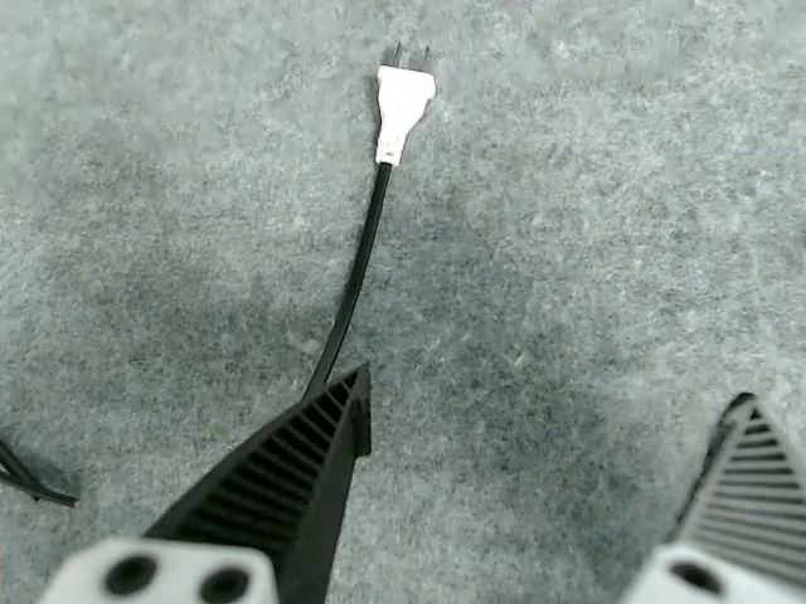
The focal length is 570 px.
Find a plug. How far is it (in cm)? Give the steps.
Pixel: (407, 91)
Opposite edges: (379, 104), (425, 105)
Span in pixels = √((425 - 379)² + (105 - 104)²) = 46 px
True span ≈ 1.9 cm
Distance = focal length · true span / span in pixels = 570 · 1.9 / 46 = 23.5 cm
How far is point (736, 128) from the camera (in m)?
0.226
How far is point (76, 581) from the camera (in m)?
0.068
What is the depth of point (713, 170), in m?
0.223
